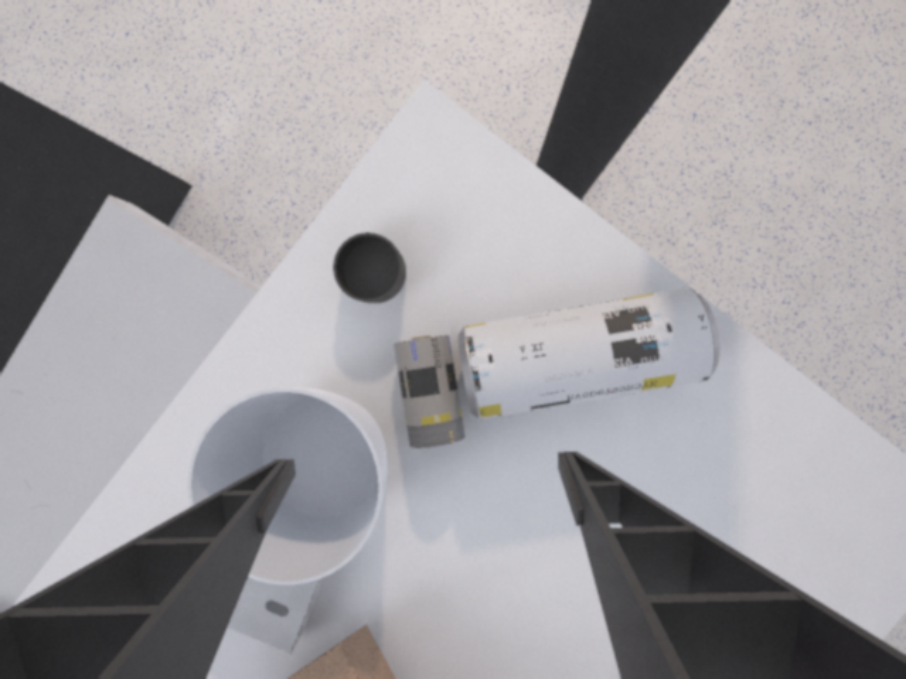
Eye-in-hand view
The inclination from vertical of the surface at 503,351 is 69°.
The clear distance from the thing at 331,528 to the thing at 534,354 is 0.051 metres.
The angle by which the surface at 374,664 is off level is 90°.
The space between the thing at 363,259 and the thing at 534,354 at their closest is 0.045 metres.
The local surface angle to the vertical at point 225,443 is 7°.
